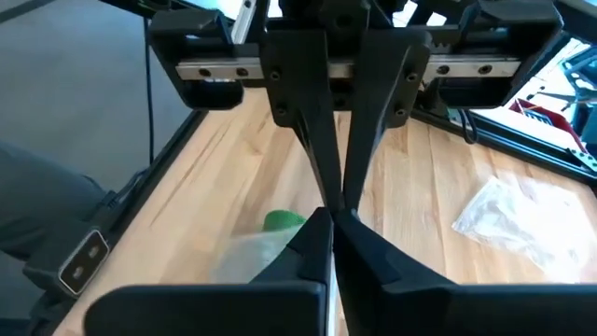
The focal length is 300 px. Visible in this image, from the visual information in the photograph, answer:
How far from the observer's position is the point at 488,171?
20.76 inches

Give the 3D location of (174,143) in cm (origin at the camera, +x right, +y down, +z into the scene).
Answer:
(-16.1, -3.2, 37.6)

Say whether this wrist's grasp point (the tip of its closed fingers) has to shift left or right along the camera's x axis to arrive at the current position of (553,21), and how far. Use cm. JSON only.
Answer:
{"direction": "right", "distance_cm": 9.2}

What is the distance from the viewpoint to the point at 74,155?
113.4cm

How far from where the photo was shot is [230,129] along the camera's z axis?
418 mm

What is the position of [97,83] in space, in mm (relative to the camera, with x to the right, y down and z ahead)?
(-960, -396, 1387)

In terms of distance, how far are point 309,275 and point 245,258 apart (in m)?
0.266

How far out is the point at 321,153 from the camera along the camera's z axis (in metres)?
0.114

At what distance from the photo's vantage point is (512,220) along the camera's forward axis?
1.514 feet

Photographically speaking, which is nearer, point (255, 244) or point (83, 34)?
point (255, 244)

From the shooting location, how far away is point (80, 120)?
123.8 centimetres

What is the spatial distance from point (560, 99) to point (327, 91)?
134.32 inches

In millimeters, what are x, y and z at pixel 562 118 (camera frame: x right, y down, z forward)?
(2067, -406, 2385)

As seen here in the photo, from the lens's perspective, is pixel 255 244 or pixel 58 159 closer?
pixel 255 244

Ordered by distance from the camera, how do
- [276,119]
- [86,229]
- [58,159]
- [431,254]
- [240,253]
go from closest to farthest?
1. [276,119]
2. [86,229]
3. [240,253]
4. [431,254]
5. [58,159]

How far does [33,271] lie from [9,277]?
3.079ft

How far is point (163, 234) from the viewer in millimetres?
302

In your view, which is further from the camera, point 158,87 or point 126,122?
point 158,87

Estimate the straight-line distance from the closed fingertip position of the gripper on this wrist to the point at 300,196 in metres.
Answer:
0.273

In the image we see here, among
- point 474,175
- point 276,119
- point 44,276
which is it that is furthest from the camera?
point 474,175

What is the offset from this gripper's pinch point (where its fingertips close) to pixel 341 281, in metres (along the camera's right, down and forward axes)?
(0.000, 0.014, -0.021)

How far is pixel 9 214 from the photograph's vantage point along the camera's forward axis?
0.426 metres

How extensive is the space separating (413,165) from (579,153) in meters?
0.451

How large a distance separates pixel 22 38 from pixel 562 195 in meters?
2.130

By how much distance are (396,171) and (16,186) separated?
0.549 m

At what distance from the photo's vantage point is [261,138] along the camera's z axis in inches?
16.71

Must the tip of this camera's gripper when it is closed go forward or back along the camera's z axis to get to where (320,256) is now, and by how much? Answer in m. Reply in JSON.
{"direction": "back", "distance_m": 0.039}
